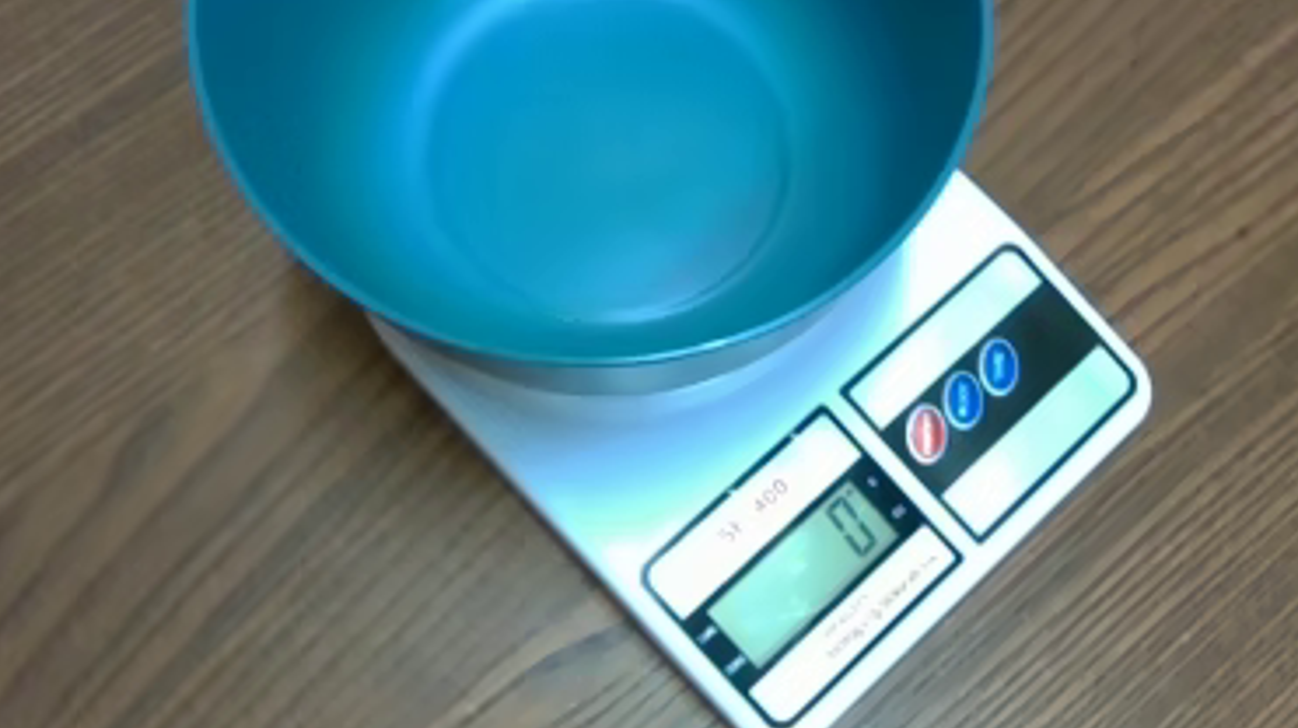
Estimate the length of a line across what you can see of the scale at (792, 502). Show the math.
Actual span ≈ 15.2 cm
Edge pixels: (577, 551), (978, 186)
Span in pixels = √((978 − 577)² + (551 − 186)²) = 542 px
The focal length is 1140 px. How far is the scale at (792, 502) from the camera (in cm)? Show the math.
Distance = focal length × actual span ÷ span in pixels = 1140 × 15.2 ÷ 542 = 32.0 cm
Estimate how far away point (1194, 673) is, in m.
0.314
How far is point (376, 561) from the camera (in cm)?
30.6
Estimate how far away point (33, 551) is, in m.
0.301
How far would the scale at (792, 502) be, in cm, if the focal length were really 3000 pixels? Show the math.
Distance = focal length × actual span ÷ span in pixels = 3000 × 15.2 ÷ 542 = 84.1 cm
